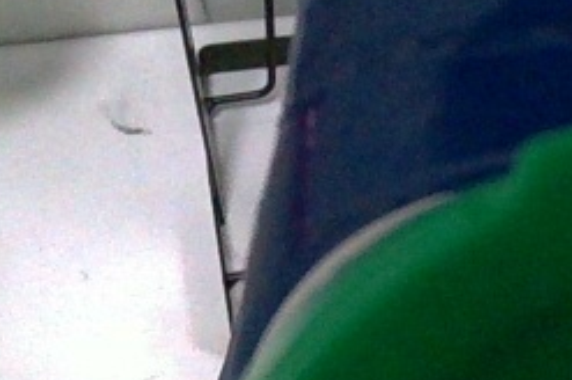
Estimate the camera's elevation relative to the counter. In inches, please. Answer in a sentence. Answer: It's 9.5 in up.
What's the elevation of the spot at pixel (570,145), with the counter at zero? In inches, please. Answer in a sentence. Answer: Its height is 7.4 in.
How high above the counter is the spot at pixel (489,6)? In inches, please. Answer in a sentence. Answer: It's 7.4 in up.
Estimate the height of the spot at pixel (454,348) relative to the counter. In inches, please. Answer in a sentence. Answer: It's 7.2 in up.
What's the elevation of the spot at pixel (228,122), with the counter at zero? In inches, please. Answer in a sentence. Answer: Its height is 0.0 in.
